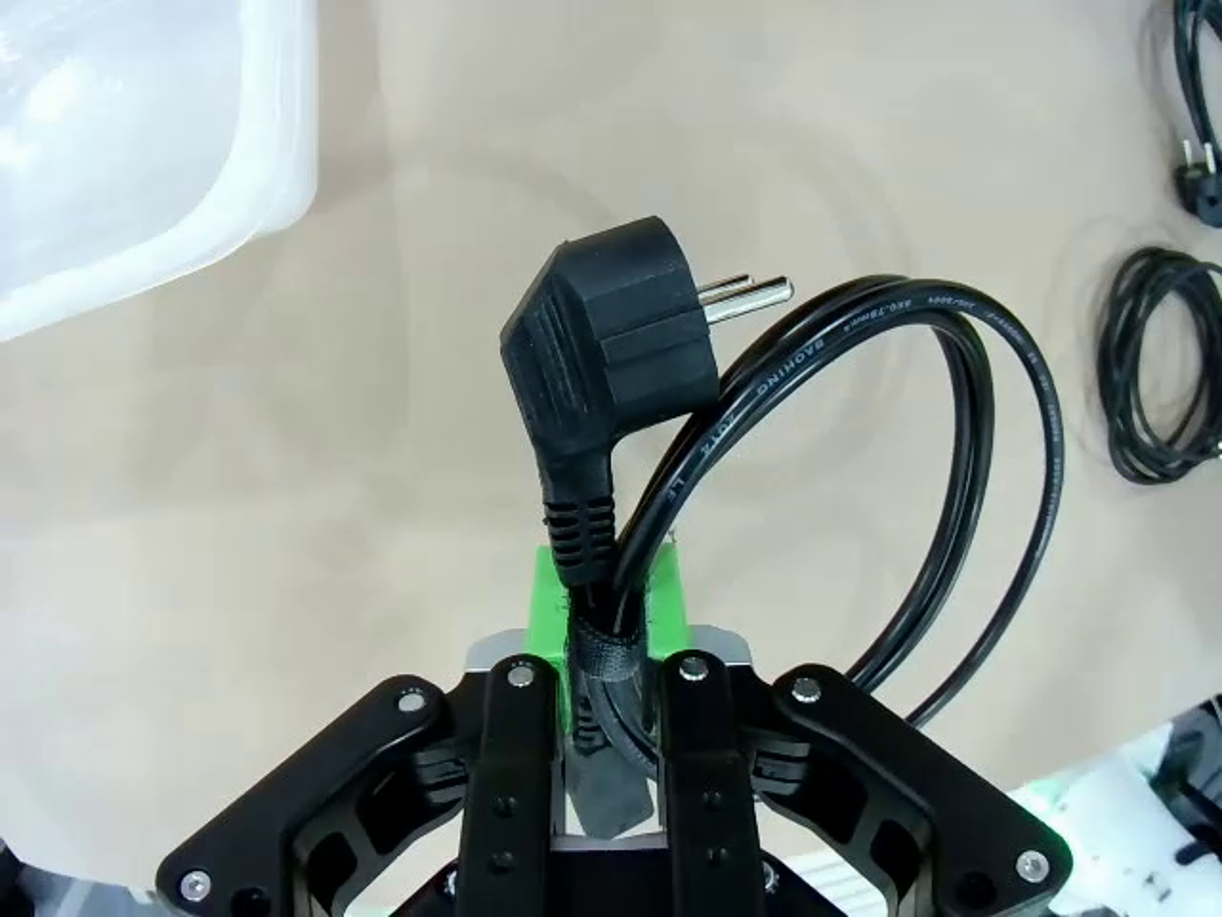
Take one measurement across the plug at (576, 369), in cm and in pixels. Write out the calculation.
Actual size ~ 3.2 cm
Endpoints: (507, 325), (658, 422)
Size in the image = sqrt((658 - 507)**2 + (422 - 325)**2) = 179 px
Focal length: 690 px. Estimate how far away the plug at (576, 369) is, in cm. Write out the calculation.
Depth = focal length * actual size / size in the image = 690 * 3.2 / 179 = 12.3 cm
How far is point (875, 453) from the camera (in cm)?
30.8
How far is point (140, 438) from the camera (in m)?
0.269
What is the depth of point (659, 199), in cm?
27.1
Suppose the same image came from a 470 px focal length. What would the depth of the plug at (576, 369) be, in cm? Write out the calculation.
Depth = focal length * actual size / size in the image = 470 * 3.2 / 179 = 8.4 cm
